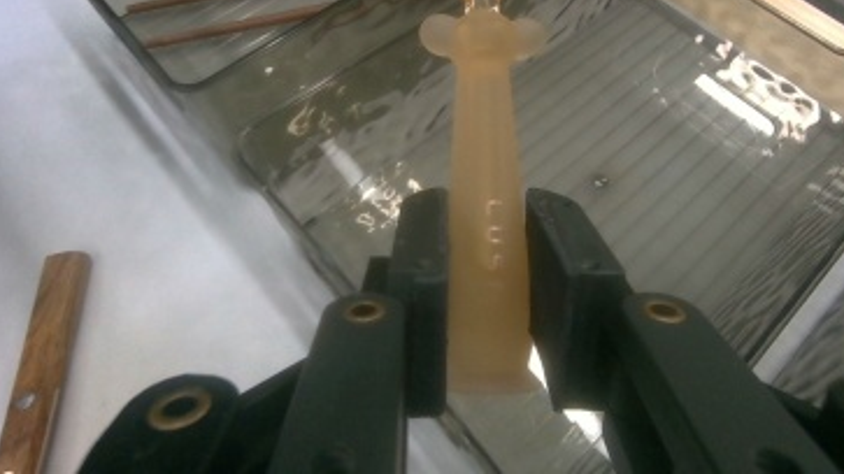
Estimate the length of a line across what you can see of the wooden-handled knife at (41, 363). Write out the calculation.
True size ≈ 1.6 cm
Opposite edges: (22, 359), (65, 369)
Apparent size = √((65 - 22)² + (369 - 359)²) = 44 px
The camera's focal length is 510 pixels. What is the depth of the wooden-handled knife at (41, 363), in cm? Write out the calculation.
Distance = focal length · true size / apparent size = 510 · 1.6 / 44 = 18.5 cm
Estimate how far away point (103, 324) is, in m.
0.212
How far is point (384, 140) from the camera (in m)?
0.238
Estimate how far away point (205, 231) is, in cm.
23.2
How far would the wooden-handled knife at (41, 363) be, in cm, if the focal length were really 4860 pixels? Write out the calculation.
Distance = focal length · true size / apparent size = 4860 · 1.6 / 44 = 176.7 cm
